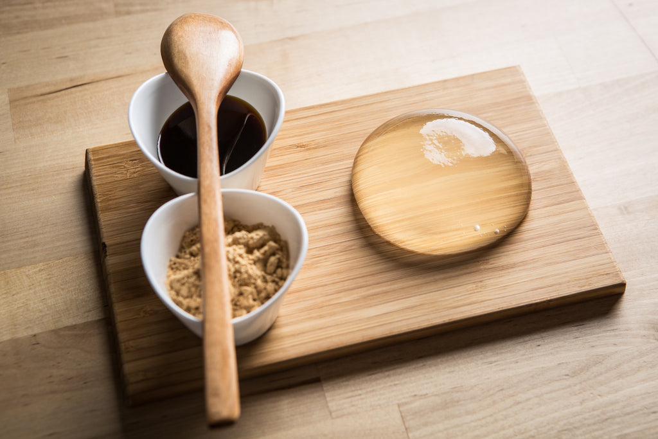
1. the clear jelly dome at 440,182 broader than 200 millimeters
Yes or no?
No.
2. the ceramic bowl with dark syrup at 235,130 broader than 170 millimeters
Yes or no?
No.
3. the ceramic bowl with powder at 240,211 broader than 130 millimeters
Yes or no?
No.
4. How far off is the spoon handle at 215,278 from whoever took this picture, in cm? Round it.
33
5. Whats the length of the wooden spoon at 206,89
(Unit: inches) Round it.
7
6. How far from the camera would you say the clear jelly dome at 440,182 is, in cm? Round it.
40
